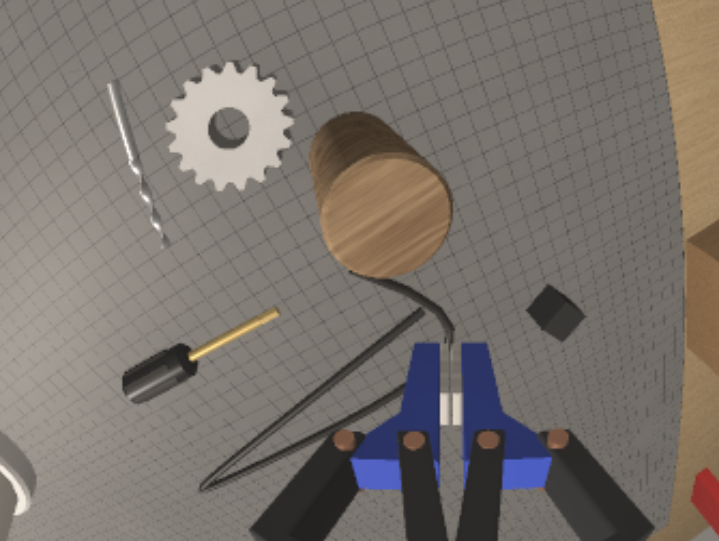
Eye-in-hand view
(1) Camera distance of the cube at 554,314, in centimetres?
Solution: 23.2 centimetres.
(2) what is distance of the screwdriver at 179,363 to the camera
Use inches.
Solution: It's 8.3 inches away.
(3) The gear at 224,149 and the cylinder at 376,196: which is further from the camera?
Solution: That's the gear.
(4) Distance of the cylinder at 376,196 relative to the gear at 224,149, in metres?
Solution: Roughly 0.074 metres.
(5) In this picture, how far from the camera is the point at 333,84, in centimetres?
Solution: Looks like 18.0 centimetres.
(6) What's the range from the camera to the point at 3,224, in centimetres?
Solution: 17.9 centimetres, roughly.
